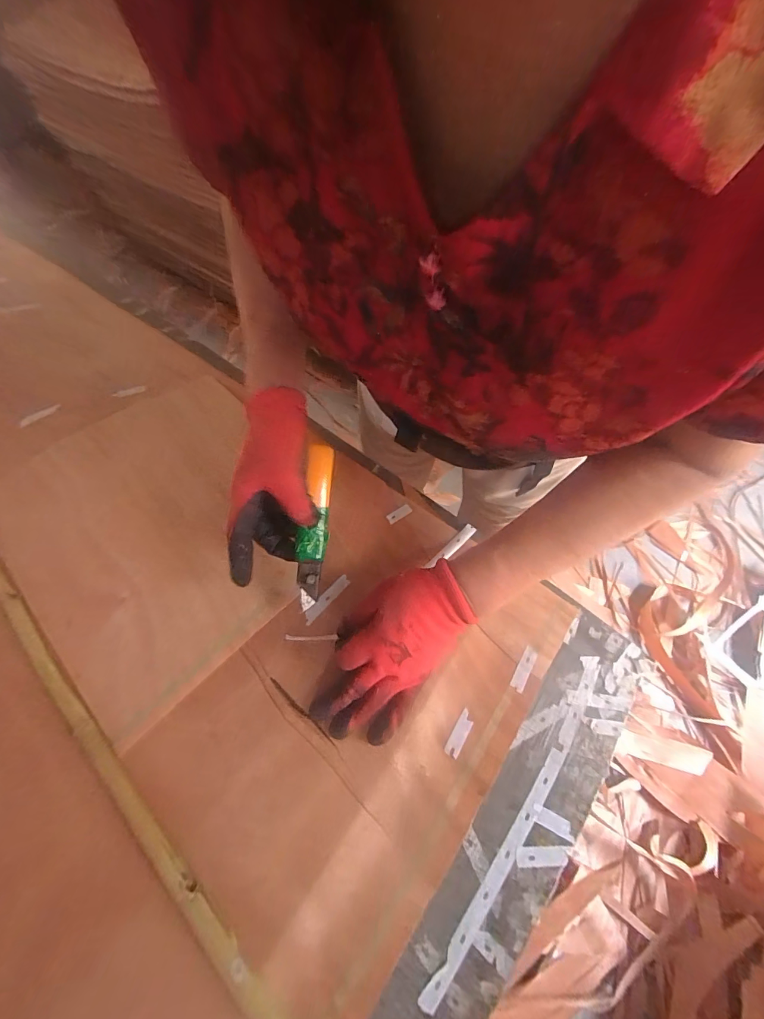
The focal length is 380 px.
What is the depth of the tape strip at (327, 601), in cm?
41.5
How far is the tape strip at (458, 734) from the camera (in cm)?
35.6
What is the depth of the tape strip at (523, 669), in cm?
38.4
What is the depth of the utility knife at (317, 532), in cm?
37.8
